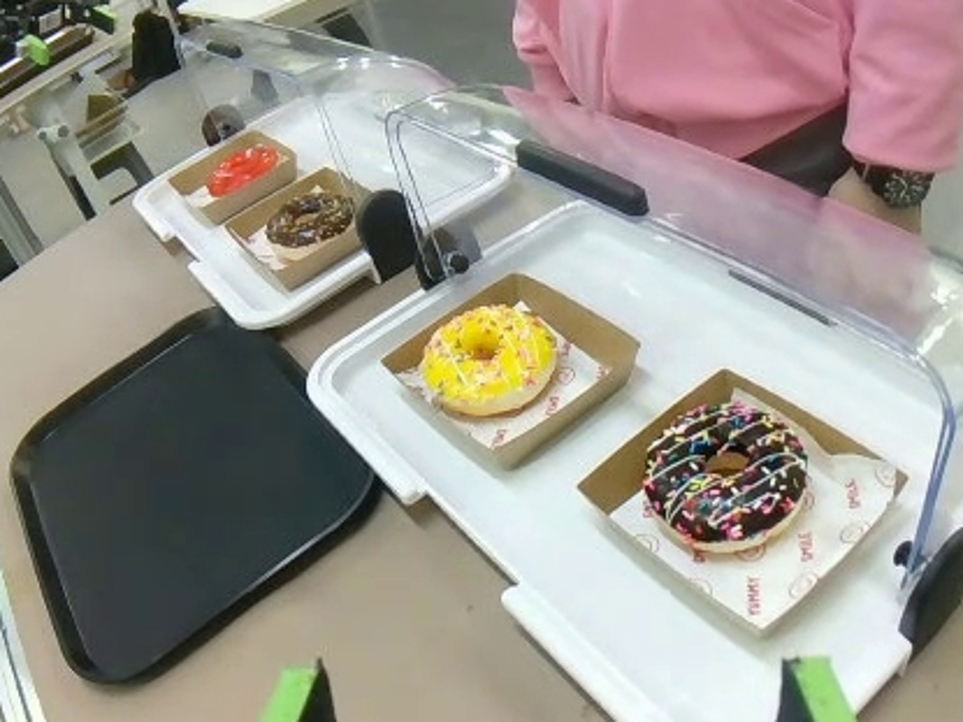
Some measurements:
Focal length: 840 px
gripper aperture needed for the yellow donut seen at 488,363? 9.2 cm.
The black tray seen at 189,474 and the white tray seen at 690,683: distance? 41.2 cm.
I'd like to know which is nearer the camera: the white paper seen at 757,583 or the yellow donut seen at 488,363. The white paper.
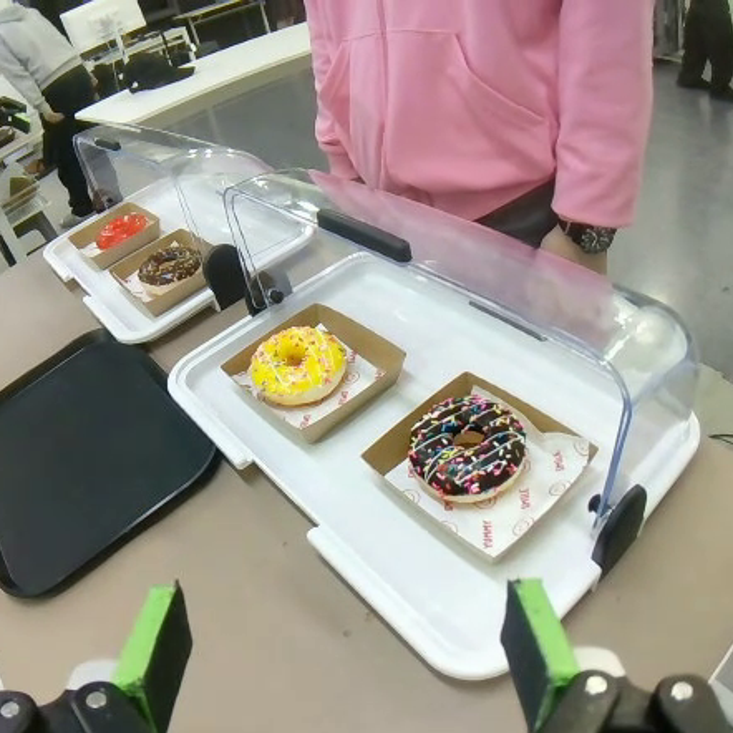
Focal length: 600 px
The white paper seen at 493,523 and the black tray seen at 73,456: distance? 43.1 cm.
I'd like to know which is nearer the camera: the white tray seen at 441,596 or the black tray seen at 73,456. The white tray.
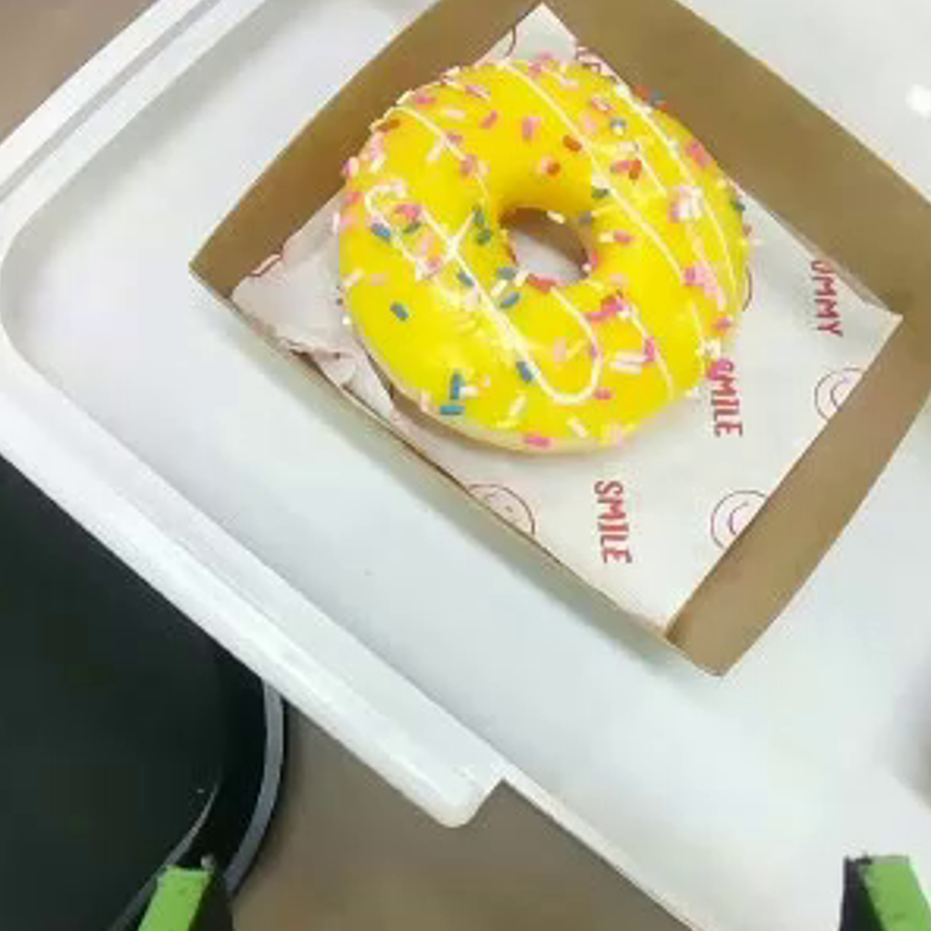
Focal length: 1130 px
The white tray seen at 416,636 and the white paper seen at 640,514: distance? 5.8 cm.
